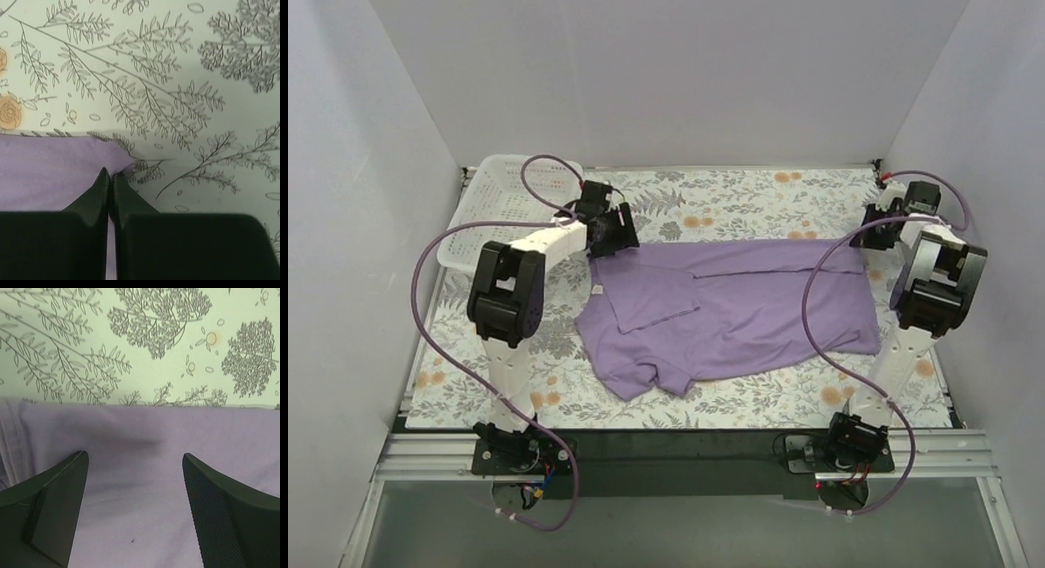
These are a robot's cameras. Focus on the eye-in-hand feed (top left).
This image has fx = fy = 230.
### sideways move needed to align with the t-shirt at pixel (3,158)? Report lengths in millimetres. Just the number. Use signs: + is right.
-86

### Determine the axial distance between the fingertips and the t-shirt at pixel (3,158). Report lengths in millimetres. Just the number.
25

